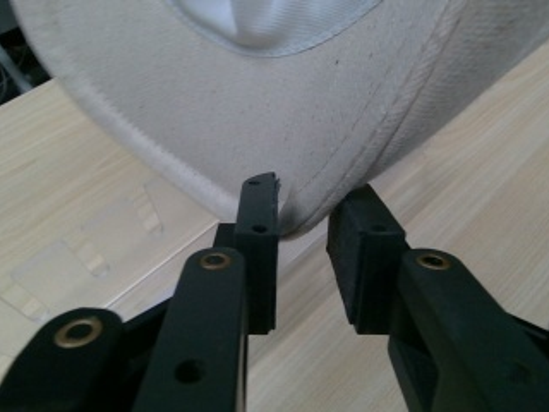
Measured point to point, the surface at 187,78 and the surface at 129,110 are 33mm apart.
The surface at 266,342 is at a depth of 216mm.
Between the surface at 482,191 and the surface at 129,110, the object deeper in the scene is the surface at 482,191.
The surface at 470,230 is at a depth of 240mm.
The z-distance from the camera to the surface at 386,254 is 81mm.
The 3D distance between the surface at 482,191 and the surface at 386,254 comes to 213mm.
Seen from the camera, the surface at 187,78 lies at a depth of 166mm.
